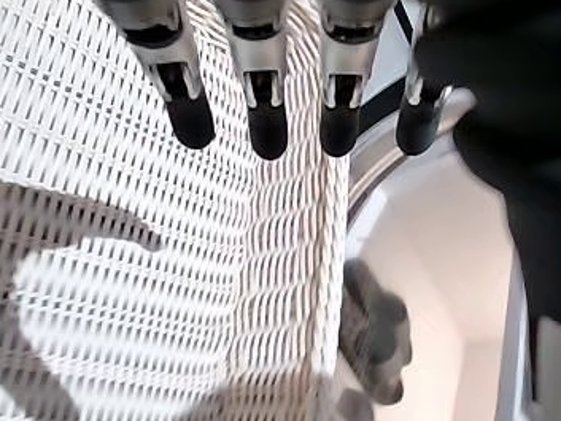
**I'd like the distance from the camera to pixel [166, 123]. Answer in centimeters. Tell me briefly.**
The distance between the lens and pixel [166, 123] is 29.6 centimetres.

**Which is closest to the camera between pixel [107, 291] and pixel [347, 123]? Tell me briefly.**
Of pixel [107, 291] and pixel [347, 123], the one in front from the camera's view is pixel [347, 123].

**How far is pixel [107, 291] located from pixel [347, 123]? Answer in centimeters. Tell me briefly.**
The real-world distance between pixel [107, 291] and pixel [347, 123] is approximately 15.7 centimetres.

**Compared with pixel [18, 262], is pixel [75, 46] farther from the camera? Reply YES or NO.**
YES.

**Distance between pixel [75, 46] and pixel [13, 336] please
Answer in centimeters. Tell me briefly.**
A straight line from pixel [75, 46] to pixel [13, 336] would be 14.8 centimetres long.

**More than 50 centimetres between the camera and pixel [13, 336]? Reply YES or NO.**
NO.

**Pixel [204, 323] is how far from the camera? Answer in centimeters. Tell me briefly.**
Seen from the camera, pixel [204, 323] lies at a depth of 29.1 centimetres.

**In three-dimensional space, how far apart are pixel [18, 262] and pixel [166, 123]? Answer in centimeters. Tell me briefly.**
The direct distance between pixel [18, 262] and pixel [166, 123] works out to 11.6 centimetres.

